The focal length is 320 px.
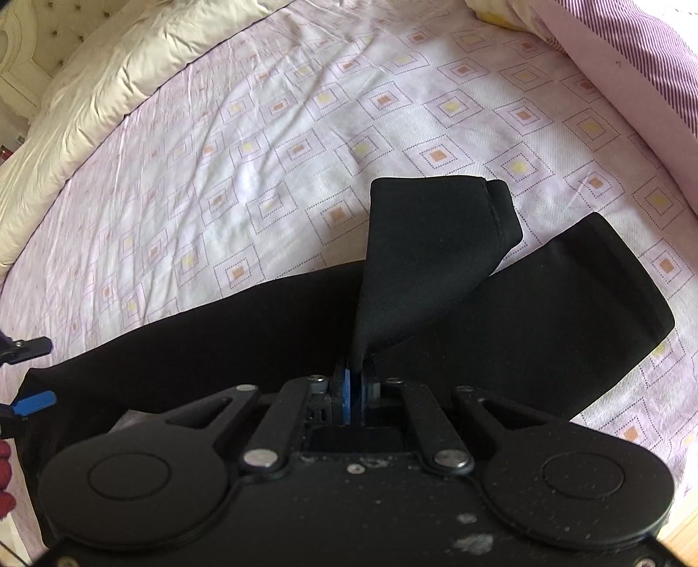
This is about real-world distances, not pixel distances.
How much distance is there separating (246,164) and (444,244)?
217mm

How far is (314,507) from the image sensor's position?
4.5 centimetres

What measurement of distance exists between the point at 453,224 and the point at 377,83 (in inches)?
7.93

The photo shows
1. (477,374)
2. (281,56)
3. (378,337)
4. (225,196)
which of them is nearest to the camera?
(378,337)

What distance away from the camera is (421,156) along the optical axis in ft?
0.756

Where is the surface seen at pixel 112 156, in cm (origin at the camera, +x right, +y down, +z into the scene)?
(-40.8, -21.8, 39.3)

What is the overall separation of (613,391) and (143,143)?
23.21 inches

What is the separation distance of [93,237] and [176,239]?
0.196 m

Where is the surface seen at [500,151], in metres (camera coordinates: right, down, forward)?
(0.108, -0.103, 0.214)

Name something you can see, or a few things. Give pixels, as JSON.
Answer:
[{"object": "cream duvet", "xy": [109, 78]}, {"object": "striped pink pillow", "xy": [632, 65]}]

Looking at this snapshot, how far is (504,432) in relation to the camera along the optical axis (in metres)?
0.062

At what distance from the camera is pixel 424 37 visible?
276 millimetres

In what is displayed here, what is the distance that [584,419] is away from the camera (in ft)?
0.493

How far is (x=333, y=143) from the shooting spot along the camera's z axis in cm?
25.9

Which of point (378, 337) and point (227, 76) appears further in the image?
point (227, 76)

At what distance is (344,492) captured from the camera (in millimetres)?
49

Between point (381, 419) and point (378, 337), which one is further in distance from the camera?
point (378, 337)

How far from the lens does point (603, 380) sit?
0.481ft
